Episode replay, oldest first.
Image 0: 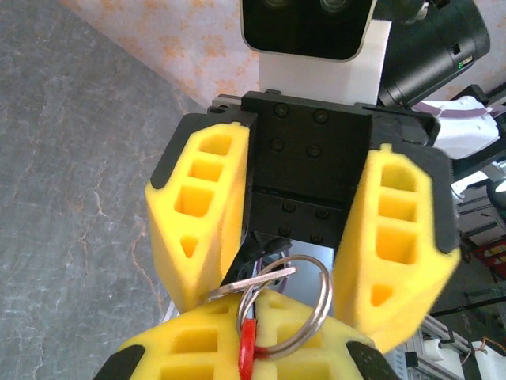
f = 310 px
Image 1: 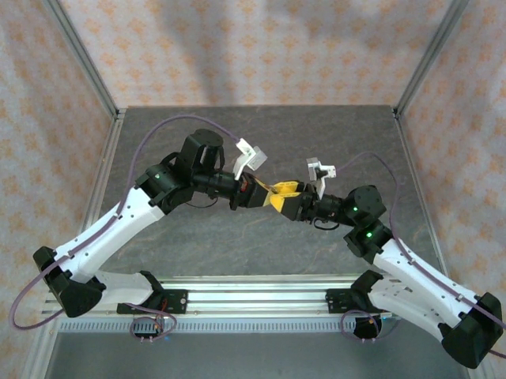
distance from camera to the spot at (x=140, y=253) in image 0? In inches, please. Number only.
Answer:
17.0
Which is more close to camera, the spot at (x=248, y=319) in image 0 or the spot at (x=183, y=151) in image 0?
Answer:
spot at (x=248, y=319) in image 0
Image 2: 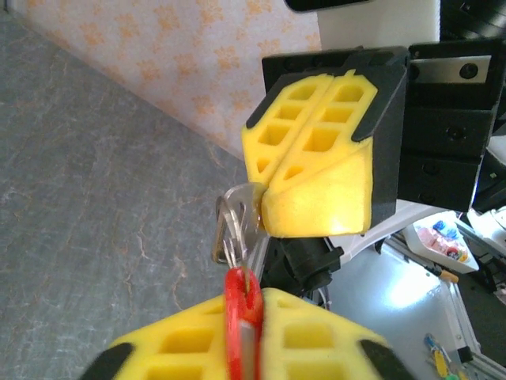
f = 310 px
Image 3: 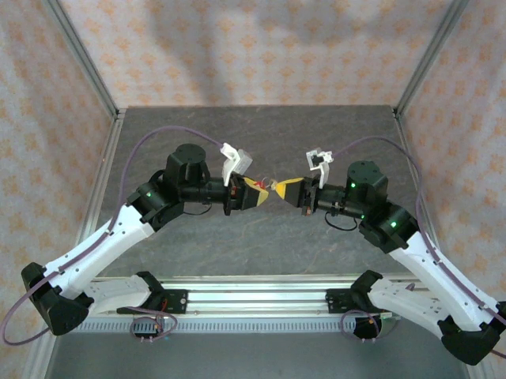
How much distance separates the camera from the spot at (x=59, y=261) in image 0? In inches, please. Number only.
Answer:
14.5
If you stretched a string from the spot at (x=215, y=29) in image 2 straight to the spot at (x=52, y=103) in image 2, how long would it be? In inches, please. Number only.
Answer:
13.1
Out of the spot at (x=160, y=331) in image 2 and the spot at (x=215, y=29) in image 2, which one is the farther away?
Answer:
spot at (x=215, y=29) in image 2
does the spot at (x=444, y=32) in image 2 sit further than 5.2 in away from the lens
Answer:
Yep.
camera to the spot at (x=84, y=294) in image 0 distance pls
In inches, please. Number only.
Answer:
14.5
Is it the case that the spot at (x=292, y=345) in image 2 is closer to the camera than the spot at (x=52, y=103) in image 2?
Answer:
Yep.
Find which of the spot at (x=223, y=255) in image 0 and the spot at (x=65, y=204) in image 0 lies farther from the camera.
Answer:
spot at (x=65, y=204) in image 0
